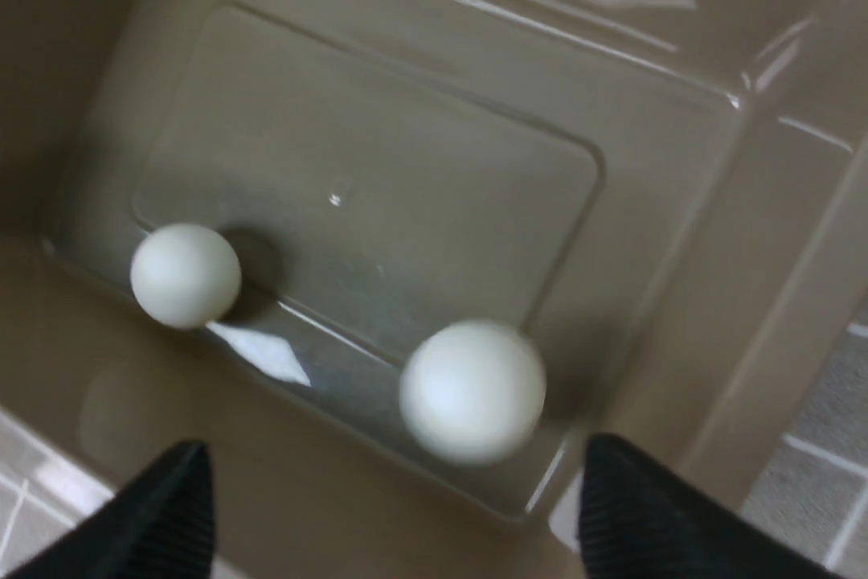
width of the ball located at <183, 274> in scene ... 3.9 centimeters
